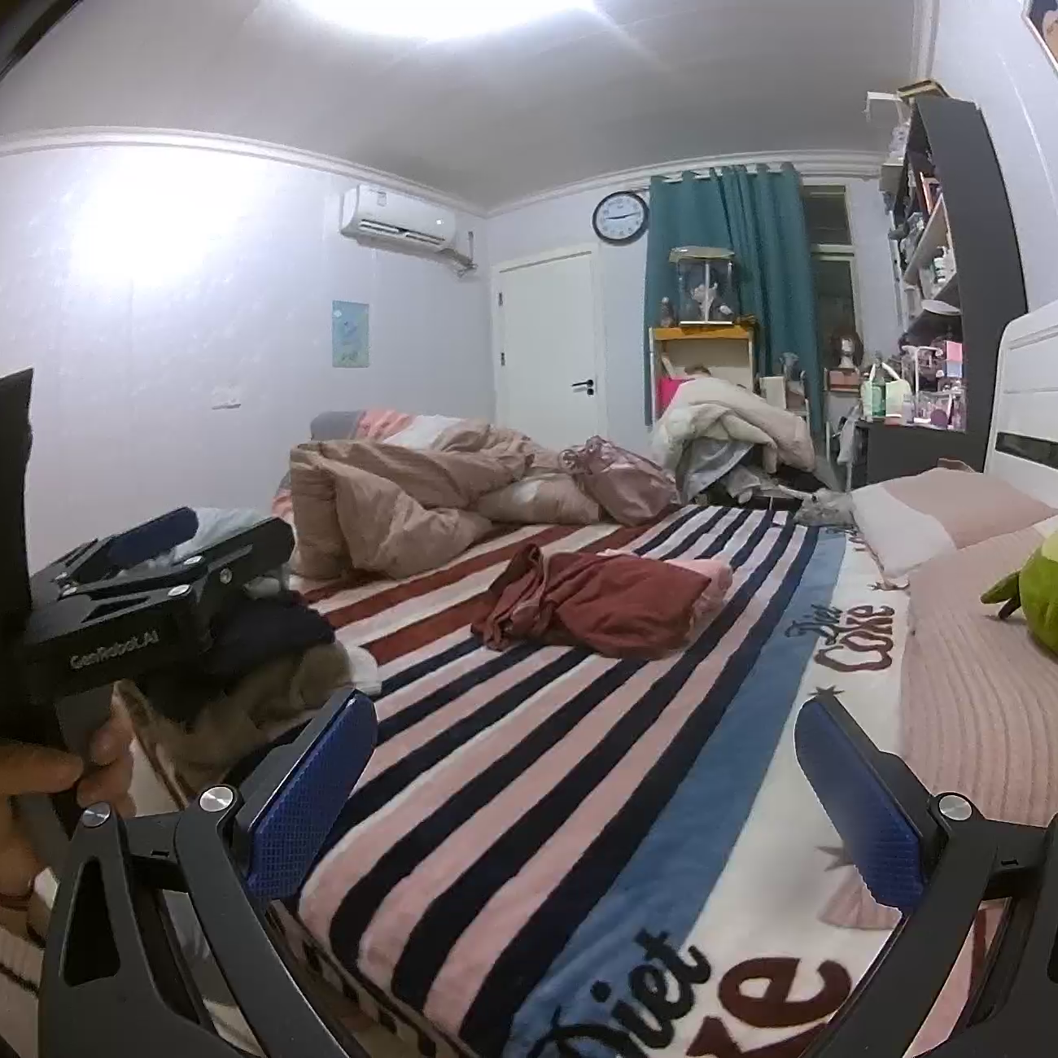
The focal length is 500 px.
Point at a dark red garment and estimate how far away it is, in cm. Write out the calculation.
Pixel: (608, 604)
Endpoints: (487, 595), (694, 609)
Size in pixels = √((694 - 487)² + (609 - 595)²) = 207 px
Physical size ≈ 30.2 cm
Distance from the camera = focal length · physical size / size in pixels = 500 · 30.2 / 207 = 72.9 cm
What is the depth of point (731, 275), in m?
2.65
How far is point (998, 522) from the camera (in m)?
0.71
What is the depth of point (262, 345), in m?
2.04
